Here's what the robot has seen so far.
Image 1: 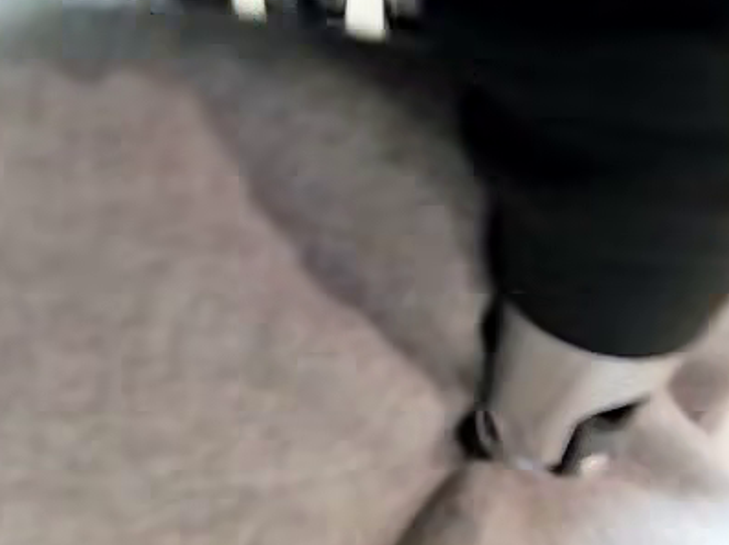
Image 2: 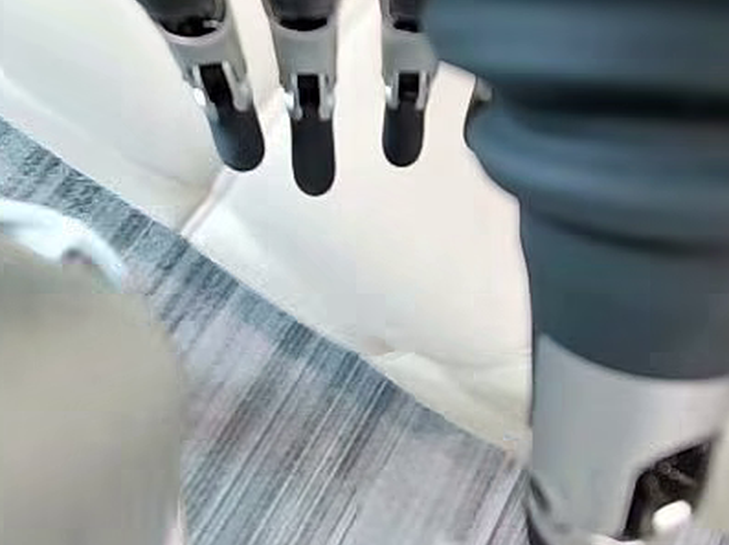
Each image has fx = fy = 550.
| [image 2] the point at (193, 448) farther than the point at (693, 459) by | 48.1 cm |
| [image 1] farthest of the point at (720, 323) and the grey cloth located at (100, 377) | the point at (720, 323) |
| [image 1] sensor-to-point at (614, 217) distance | 7.2 cm |
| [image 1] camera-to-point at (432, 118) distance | 8.1 cm |
